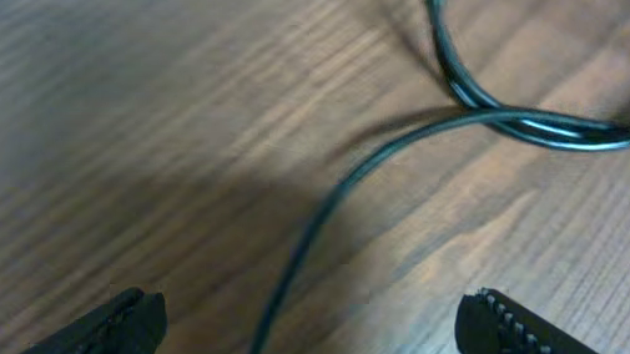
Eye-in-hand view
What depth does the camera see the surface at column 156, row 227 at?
~13.4 cm
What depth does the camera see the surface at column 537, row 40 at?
~16.8 cm
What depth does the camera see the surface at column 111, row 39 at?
~15.0 cm
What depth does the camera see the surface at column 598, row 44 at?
~17.1 cm
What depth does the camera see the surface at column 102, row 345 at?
~7.7 cm
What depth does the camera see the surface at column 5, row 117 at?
~13.8 cm
